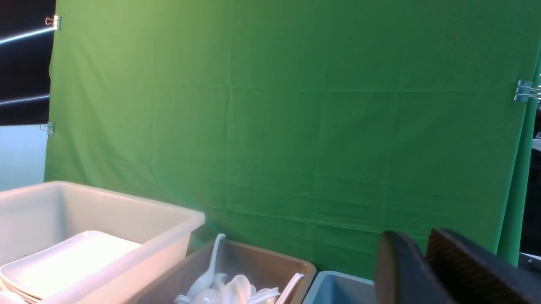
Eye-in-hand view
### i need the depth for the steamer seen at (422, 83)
I don't see any steamer in this image.

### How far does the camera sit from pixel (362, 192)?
Somewhere near 67.9 centimetres.

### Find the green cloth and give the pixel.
(274, 127)

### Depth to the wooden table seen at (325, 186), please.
I can't spot any wooden table.

